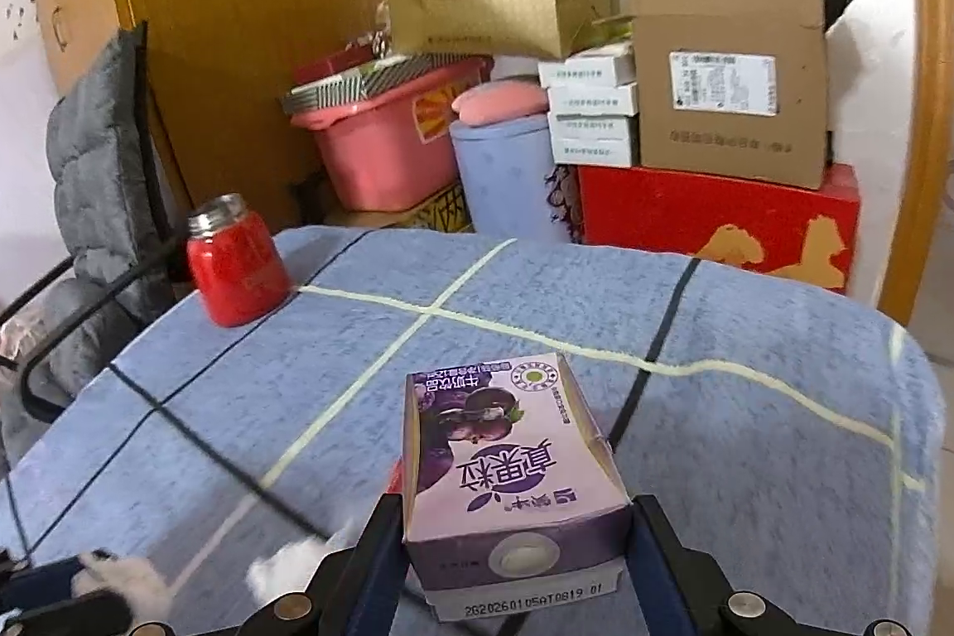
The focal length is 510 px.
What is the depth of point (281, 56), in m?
0.670
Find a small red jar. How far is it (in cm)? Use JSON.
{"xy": [234, 259], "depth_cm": 36.8}
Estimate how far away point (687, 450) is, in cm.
22.1
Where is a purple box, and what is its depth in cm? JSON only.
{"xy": [510, 480], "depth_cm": 11.7}
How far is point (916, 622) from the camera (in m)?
0.160
